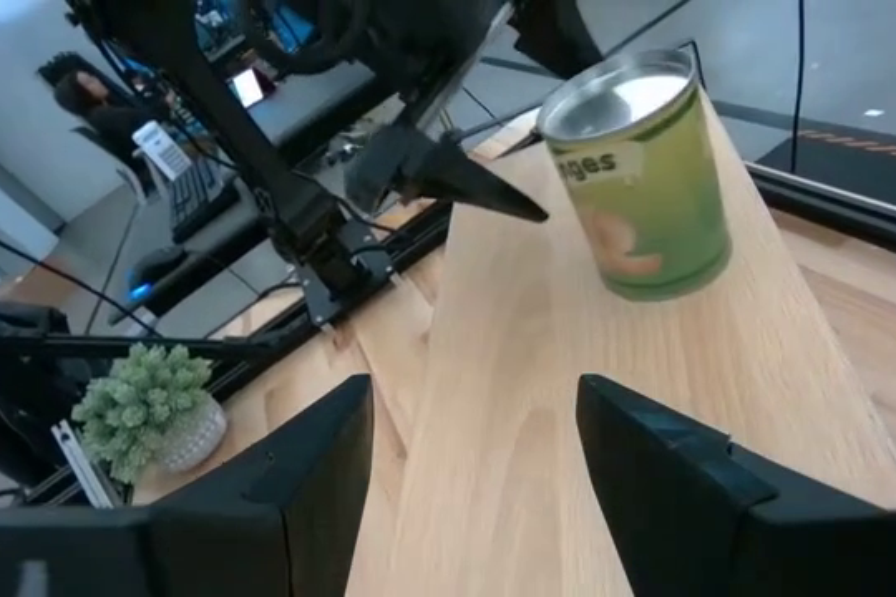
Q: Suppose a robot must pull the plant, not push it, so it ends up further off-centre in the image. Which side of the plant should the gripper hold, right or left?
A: Left
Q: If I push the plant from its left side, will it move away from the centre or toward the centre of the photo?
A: Toward the centre
